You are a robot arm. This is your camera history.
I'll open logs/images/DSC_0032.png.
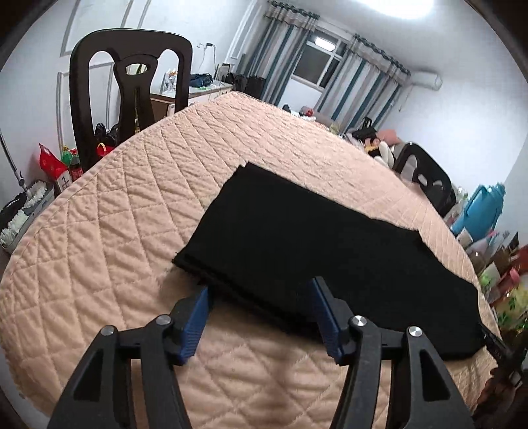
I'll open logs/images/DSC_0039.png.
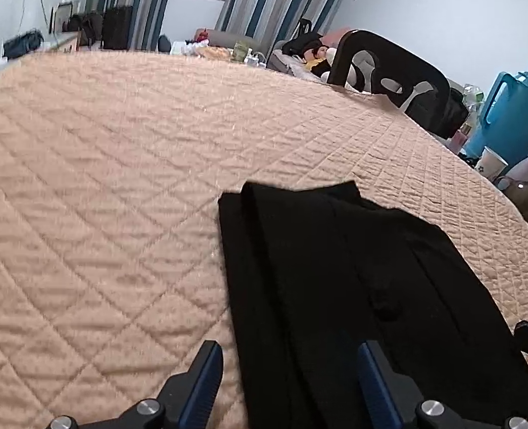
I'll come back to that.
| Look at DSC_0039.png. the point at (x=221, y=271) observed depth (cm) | 17.3 |
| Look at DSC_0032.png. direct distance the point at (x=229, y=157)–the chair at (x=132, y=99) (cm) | 37.8 |
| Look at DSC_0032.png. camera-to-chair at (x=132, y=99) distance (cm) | 35.3 |
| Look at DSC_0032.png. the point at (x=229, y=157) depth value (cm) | 24.2 |
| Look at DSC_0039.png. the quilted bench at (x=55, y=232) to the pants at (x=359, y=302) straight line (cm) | 17.9 |
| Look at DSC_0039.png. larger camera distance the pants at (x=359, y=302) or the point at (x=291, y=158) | point at (x=291, y=158) |
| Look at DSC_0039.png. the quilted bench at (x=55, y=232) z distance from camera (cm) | 15.9 |
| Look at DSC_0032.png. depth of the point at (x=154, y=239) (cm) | 12.8 |
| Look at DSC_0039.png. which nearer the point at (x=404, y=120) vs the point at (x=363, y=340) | point at (x=363, y=340) |
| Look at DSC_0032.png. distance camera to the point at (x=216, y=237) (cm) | 14.6 |
